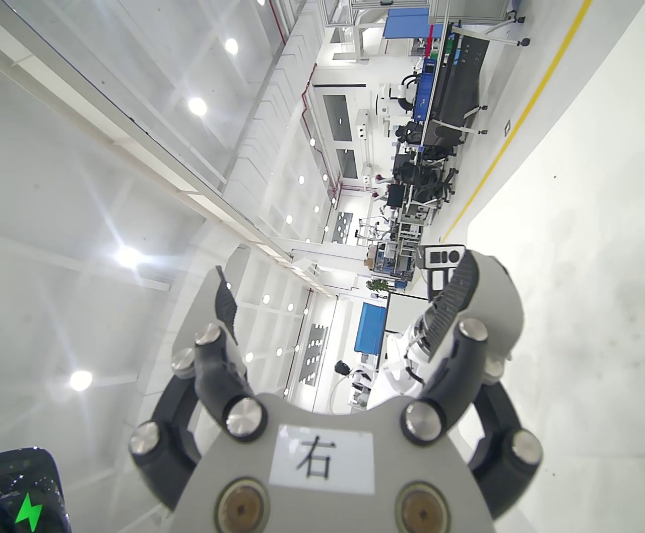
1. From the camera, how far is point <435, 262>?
0.350 m
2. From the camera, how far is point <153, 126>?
3.121 m
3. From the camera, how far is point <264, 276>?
6.192 m
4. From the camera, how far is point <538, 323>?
0.340 m
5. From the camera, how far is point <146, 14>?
2.710 m
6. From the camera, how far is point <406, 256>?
6.168 m
